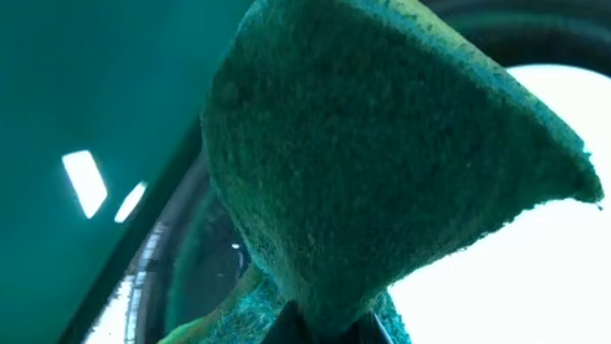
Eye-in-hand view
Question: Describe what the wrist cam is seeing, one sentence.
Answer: A close-up of a fuzzy dark green piece of material pinched at the bottom of the frame, with a bright white area to the right and a smooth teal surface with light reflections to the left.

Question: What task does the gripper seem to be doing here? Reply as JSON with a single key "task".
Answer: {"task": "holding or moving a piece of soft green material"}

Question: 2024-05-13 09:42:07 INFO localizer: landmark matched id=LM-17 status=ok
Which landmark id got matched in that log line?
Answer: The matched landmark id is LM-17.

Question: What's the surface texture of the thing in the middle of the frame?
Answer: fuzzy, with fine fibres

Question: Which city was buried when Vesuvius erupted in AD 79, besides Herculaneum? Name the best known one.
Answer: Pompeii was buried by the eruption of Vesuvius in AD 79.

Question: Find how much deeper the surface at <608, 118> is than the green sponge at pixel <366, 144> in this image. (Unit: centimeters)
Answer: 15.0 cm

